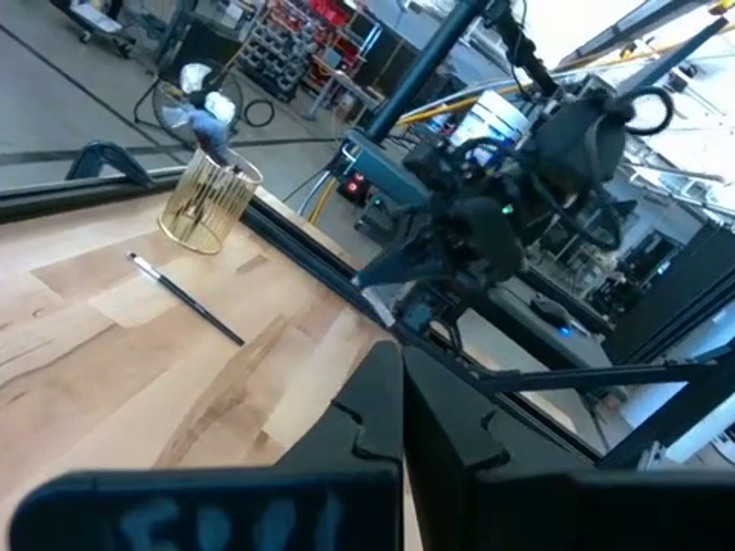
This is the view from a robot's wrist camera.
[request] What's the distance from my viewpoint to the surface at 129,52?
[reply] It's 374.3 cm away.
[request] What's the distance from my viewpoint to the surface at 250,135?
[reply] It's 394.9 cm away.
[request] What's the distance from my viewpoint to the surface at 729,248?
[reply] It's 353.1 cm away.
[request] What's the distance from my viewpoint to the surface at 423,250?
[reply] It's 43.3 cm away.
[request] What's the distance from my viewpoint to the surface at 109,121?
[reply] It's 275.2 cm away.
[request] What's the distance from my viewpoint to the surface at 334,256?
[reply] It's 74.6 cm away.
